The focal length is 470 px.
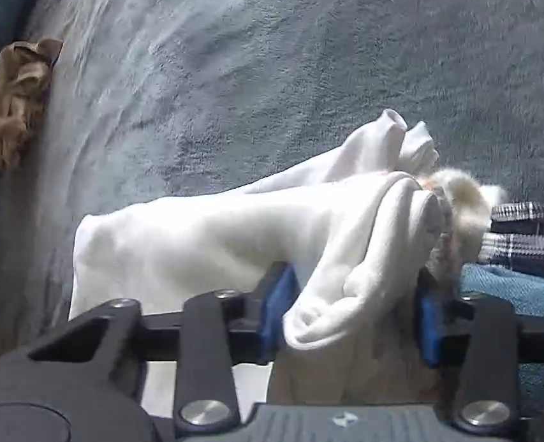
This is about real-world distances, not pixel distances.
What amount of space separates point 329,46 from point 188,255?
26.3 centimetres

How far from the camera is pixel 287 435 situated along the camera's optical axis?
0.06 meters

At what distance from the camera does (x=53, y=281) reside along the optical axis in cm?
72.8

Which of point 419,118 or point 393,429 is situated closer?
point 393,429

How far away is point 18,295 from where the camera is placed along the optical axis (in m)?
0.86

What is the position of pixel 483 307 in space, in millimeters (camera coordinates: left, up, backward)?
(-41, -18, -88)

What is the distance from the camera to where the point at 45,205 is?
2.610ft

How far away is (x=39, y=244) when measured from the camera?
2.617 ft

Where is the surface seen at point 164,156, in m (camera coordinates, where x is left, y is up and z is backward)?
(0.122, 0.070, -0.524)

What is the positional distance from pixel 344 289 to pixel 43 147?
0.88 metres

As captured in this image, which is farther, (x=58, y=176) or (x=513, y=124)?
(x=58, y=176)

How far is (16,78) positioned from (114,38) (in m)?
0.38

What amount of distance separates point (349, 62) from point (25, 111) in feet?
2.60

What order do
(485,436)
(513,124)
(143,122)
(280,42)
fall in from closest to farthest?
(485,436)
(513,124)
(280,42)
(143,122)

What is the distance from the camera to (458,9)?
0.30 m

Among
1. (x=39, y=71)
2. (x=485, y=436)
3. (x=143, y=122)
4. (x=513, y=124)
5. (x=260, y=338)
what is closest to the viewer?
(x=485, y=436)

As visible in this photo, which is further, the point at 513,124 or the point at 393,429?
the point at 513,124

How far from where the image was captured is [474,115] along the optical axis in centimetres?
28.5

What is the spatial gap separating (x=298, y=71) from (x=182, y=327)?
1.121 ft

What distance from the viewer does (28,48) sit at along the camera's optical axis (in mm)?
896

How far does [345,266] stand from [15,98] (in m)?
0.98

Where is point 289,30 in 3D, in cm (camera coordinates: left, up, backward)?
(-1.3, 17.1, -40.8)

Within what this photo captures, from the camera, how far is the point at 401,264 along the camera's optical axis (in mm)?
114
